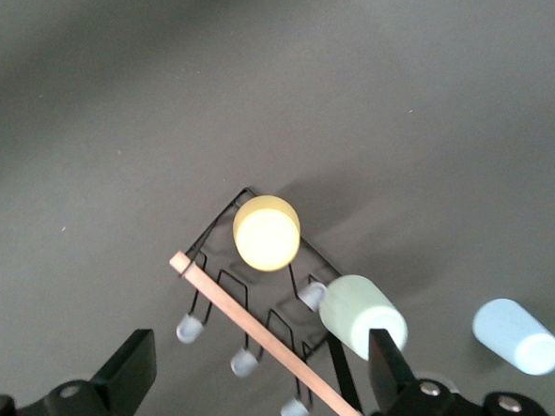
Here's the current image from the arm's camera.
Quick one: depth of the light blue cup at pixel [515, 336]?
437 mm
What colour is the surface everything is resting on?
Grey
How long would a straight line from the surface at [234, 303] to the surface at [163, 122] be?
254 mm
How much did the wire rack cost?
Can't tell from the photo
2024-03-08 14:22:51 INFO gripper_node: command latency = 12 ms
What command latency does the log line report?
The log line reports a command latency of 12 ms.
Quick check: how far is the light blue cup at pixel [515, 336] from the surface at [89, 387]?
490 mm
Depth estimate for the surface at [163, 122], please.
448 mm
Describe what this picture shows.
A black wire rack with a wooden bar and white-tipped hooks is on a grey surface with yellow, pale green and light blue cup-like objects, and dark gripper parts show at the bottom edge.
